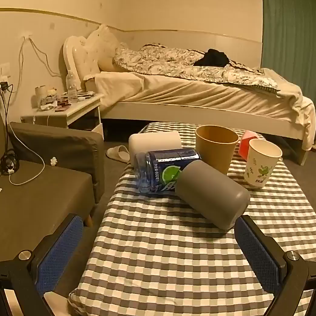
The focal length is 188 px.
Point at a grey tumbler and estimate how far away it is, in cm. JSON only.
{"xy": [212, 195], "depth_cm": 24.3}
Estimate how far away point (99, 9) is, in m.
1.47
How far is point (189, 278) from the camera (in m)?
0.19
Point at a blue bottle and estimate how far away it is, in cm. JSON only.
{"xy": [162, 172], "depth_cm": 29.5}
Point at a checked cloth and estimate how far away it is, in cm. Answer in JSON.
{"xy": [195, 259], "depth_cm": 21.7}
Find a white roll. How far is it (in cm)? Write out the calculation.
Pixel: (154, 142)
Opposite edges: (129, 150), (178, 133)
Apparent size = sqrt((178 - 129)^2 + (150 - 133)^2) = 52 px
Real size ≈ 10.5 cm
Depth = focal length * real size / apparent size = 188 * 10.5 / 52 = 38.0 cm
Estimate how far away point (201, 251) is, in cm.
22.8
